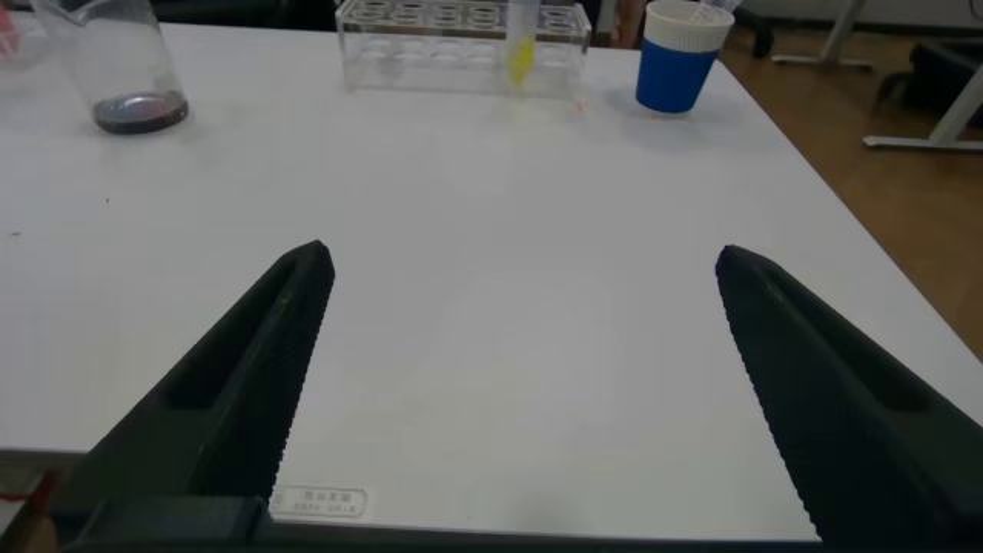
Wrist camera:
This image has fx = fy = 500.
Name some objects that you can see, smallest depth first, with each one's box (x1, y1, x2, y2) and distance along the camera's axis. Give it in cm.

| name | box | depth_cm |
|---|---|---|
| glass beaker | [31, 0, 189, 134] | 37.9 |
| blue paper cup | [636, 0, 734, 114] | 43.4 |
| plastic test tube | [505, 0, 541, 91] | 47.8 |

